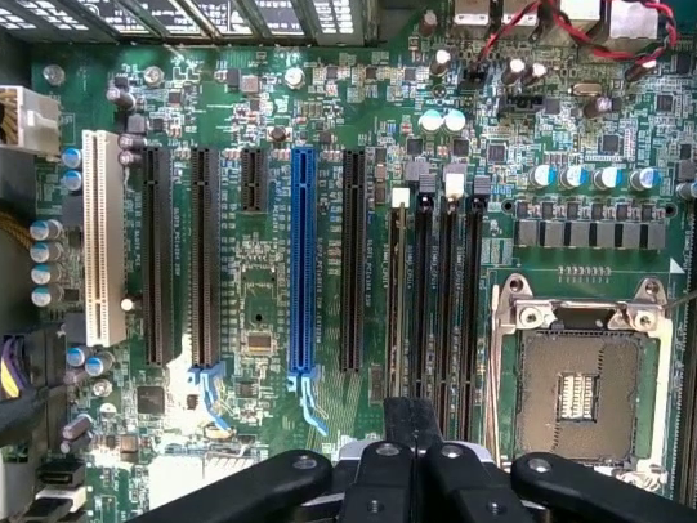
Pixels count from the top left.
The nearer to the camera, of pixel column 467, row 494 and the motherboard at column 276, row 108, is pixel column 467, row 494.
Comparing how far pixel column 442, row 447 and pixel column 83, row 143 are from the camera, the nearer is pixel column 442, row 447.
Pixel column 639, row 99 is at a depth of 19.9 centimetres.
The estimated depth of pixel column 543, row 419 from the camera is 20.9 centimetres.
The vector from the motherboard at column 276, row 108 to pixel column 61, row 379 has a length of 14.4 centimetres.
